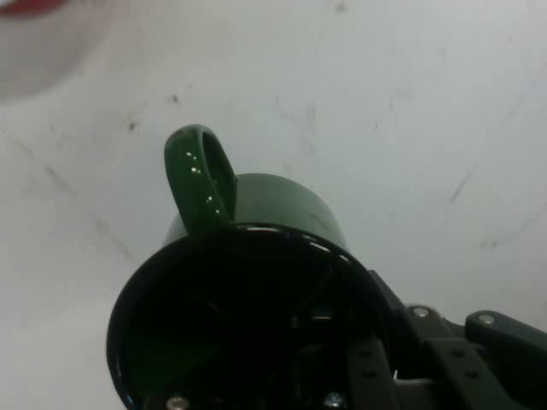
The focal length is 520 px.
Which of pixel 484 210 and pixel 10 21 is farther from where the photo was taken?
pixel 10 21

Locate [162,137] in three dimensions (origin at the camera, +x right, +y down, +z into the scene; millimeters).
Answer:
(-74, -44, 346)

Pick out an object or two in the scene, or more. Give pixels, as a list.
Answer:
- green mug (255, 255)

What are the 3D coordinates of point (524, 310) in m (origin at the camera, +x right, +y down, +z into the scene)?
(0.142, 0.060, 0.296)

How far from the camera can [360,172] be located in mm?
318

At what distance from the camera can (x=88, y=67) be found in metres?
0.360

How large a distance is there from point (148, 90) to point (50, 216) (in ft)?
0.362

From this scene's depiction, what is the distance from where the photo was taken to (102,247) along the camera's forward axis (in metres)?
0.352

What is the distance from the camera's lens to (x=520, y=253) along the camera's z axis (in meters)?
0.298

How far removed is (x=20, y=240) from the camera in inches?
14.35

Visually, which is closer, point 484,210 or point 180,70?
point 484,210

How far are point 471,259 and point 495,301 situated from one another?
2.7 centimetres

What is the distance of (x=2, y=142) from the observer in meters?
0.369

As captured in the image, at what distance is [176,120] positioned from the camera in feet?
1.129

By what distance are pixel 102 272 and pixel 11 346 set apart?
8.6 cm

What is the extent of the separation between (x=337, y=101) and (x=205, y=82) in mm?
88

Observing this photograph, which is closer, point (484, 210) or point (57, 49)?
point (484, 210)

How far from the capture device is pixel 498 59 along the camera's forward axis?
303 mm
